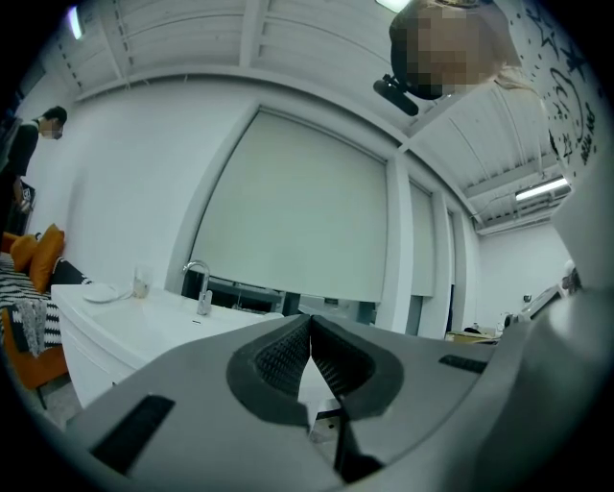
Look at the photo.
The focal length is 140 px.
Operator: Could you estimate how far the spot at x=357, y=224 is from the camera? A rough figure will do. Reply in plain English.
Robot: From the viewpoint of this photo, the spot at x=357, y=224 is 1.21 metres away.
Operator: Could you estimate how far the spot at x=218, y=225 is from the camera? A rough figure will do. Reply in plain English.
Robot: From the viewpoint of this photo, the spot at x=218, y=225 is 0.86 metres away.
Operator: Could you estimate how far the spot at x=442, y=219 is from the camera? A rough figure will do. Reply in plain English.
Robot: From the viewpoint of this photo, the spot at x=442, y=219 is 1.59 metres away.
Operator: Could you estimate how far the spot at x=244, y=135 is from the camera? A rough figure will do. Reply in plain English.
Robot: From the viewpoint of this photo, the spot at x=244, y=135 is 0.99 metres away.
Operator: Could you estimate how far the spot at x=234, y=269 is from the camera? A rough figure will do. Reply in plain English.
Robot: From the viewpoint of this photo, the spot at x=234, y=269 is 0.86 metres away.
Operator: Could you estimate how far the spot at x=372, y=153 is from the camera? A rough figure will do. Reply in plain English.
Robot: From the viewpoint of this photo, the spot at x=372, y=153 is 1.44 metres away.
